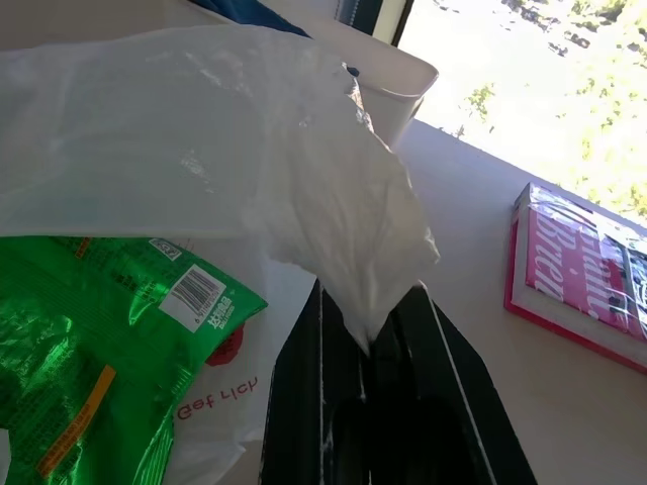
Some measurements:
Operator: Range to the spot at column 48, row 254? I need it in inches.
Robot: 6.7 inches
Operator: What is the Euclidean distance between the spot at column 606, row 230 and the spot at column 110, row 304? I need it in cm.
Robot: 41.8 centimeters
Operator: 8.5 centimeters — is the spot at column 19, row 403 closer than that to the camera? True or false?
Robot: false
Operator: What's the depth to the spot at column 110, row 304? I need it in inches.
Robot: 6.5 inches
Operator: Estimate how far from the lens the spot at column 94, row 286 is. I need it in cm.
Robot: 16.8 centimeters
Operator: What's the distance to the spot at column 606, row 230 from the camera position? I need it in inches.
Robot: 14.8 inches
